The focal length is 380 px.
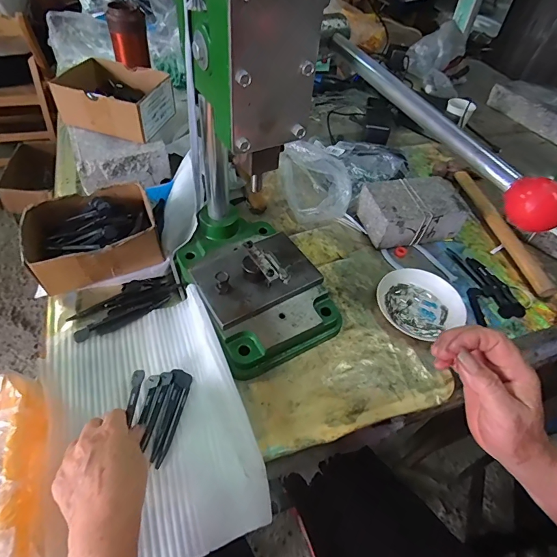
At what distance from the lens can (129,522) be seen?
0.31 m

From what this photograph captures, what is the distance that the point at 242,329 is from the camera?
461mm

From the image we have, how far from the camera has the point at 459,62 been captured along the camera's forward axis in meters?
1.03

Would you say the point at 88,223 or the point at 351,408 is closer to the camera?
the point at 351,408

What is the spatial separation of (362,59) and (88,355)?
438 millimetres

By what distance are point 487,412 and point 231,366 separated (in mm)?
264

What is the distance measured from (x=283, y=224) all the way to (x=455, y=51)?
0.84m

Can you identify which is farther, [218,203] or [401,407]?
[218,203]

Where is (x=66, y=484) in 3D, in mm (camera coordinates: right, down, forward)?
(-175, 169, 326)

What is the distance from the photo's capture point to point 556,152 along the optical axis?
83.7 cm

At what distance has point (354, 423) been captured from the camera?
1.399 ft

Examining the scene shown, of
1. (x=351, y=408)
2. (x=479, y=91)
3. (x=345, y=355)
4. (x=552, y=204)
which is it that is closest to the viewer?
(x=552, y=204)

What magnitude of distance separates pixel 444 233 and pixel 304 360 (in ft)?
1.06

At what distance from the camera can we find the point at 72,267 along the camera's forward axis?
1.589 ft

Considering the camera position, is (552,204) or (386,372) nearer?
(552,204)

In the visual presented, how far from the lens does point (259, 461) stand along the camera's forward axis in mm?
385

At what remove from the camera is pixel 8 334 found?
1.05 m

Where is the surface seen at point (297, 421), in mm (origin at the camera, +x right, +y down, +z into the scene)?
(20, 156, 433)

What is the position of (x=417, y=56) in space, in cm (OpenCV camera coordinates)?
(37.3, -59.5, 99.1)

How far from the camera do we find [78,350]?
46.7cm

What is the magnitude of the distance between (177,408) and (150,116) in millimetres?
455

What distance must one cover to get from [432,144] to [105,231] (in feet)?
2.25

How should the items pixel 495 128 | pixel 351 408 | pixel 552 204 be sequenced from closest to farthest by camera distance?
pixel 552 204 → pixel 351 408 → pixel 495 128
